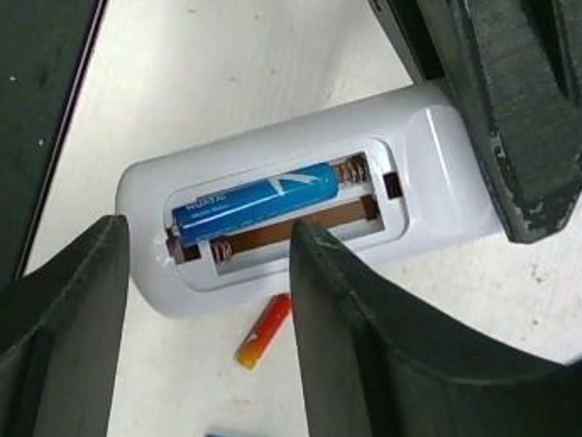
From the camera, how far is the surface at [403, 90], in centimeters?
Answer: Somewhere near 17.8 centimeters.
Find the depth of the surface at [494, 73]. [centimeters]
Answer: Maybe 16.0 centimeters.
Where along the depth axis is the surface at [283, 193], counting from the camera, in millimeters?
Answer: Depth: 172 millimeters.
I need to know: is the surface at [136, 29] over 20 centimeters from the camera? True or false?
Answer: true
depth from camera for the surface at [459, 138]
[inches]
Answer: I'd estimate 6.9 inches.
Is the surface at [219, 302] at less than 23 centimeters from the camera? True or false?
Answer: true
